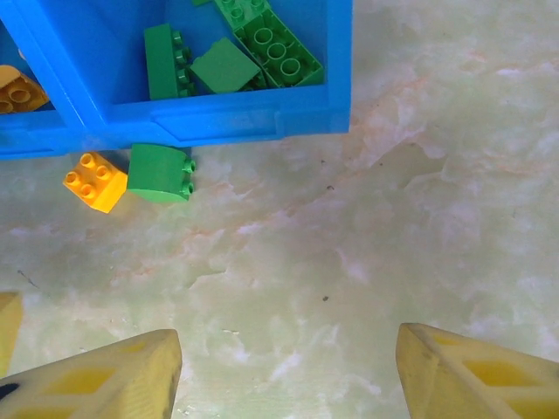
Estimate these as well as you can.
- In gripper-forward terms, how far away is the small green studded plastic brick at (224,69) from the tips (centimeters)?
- 16.9 centimeters.
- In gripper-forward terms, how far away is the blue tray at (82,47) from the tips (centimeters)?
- 13.0 centimeters.
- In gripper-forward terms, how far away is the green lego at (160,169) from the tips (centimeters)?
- 14.4 centimeters.
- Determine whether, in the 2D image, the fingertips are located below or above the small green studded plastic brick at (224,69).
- The fingertips appear below the small green studded plastic brick at (224,69) in the 2D image.
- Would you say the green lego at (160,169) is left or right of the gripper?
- Left, no doubt.
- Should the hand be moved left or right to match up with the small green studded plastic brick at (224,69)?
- Left!
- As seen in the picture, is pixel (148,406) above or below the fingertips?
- In the picture, pixel (148,406) is below the fingertips.
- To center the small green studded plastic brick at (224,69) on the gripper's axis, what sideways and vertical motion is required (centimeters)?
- The gripper should go 4.0 centimeters to the left and 6.3 centimeters up.
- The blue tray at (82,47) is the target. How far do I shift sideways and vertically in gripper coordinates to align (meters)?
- The alignment correction needed for the blue tray at (82,47) in the gripper frame is 0.108 meters to the left and 0.076 meters up.
